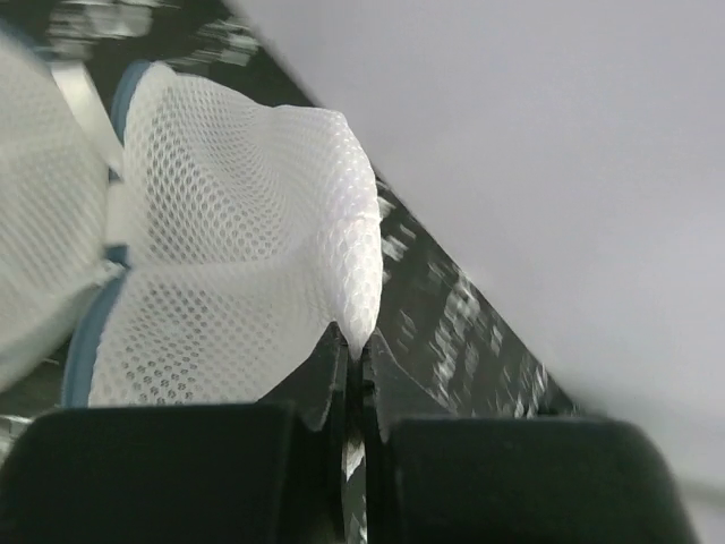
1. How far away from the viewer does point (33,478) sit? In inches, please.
1.2 in.
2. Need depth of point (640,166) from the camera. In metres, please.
0.300 m.
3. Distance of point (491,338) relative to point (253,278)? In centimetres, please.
42.1 cm.
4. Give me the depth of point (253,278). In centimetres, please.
16.0 cm.
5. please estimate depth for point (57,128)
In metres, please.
0.186 m.
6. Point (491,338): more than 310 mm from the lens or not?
Yes.
